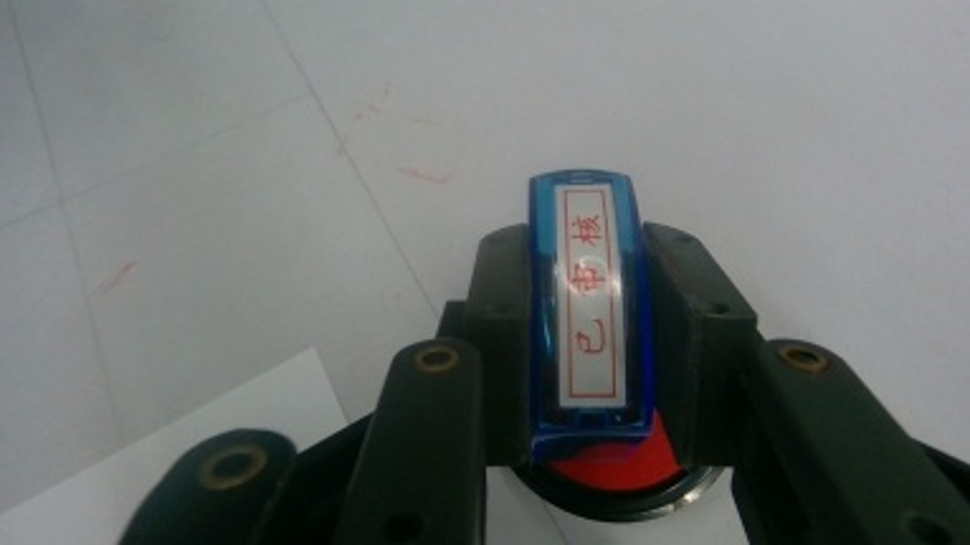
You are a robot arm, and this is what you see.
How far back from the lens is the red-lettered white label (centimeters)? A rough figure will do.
About 9 centimetres.
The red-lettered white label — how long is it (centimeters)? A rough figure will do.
About 4 centimetres.
